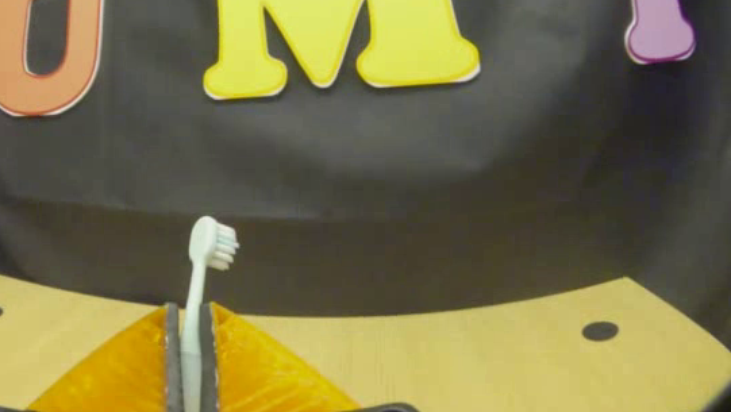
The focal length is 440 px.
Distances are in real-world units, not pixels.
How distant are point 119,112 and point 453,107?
472mm

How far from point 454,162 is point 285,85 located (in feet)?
0.814

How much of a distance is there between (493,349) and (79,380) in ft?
1.793

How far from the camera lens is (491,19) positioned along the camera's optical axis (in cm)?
49.4

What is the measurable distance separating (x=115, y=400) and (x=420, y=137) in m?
0.499

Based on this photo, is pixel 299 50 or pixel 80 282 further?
pixel 80 282

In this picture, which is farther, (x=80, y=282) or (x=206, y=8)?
(x=80, y=282)

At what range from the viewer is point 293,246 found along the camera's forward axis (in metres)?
0.591

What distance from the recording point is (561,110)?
0.511 m

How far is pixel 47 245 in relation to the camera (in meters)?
0.601

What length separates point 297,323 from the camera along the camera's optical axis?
62.6 centimetres

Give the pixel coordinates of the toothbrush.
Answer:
[200,266]

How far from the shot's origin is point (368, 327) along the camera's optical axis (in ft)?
2.040

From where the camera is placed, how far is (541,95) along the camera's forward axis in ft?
1.670

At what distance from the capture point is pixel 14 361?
0.403 m

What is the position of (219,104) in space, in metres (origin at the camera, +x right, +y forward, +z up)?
(-0.195, 0.544, 0.154)

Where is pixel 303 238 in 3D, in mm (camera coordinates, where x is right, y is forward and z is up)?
(-82, 585, -50)
